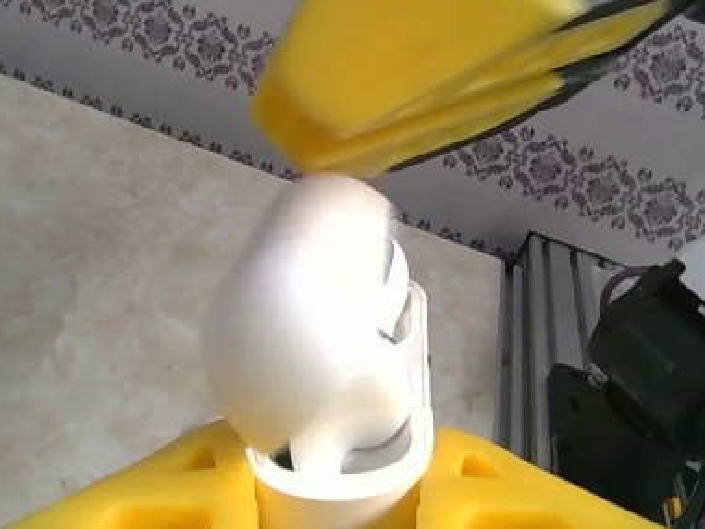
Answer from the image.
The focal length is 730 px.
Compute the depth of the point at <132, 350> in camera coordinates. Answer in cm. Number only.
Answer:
46.0
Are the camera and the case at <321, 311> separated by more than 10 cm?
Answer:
Nope.
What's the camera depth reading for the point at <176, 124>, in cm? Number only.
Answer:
77.5
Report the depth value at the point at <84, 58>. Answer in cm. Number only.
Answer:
75.9
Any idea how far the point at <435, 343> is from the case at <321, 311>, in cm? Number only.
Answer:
49.3
